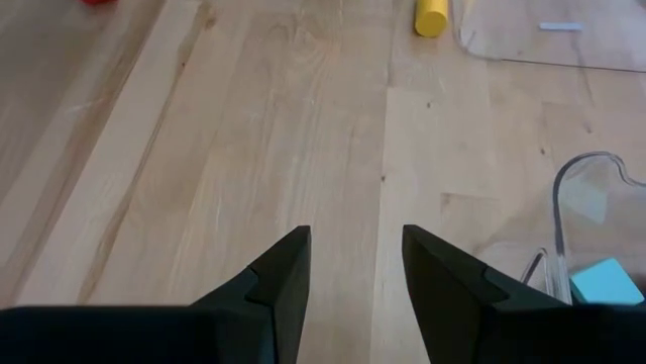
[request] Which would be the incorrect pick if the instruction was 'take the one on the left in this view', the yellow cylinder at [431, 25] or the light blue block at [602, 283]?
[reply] the light blue block
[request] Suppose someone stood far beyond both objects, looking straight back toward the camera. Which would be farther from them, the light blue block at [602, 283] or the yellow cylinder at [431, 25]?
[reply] the light blue block
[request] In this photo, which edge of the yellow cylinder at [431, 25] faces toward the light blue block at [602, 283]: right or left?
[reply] right
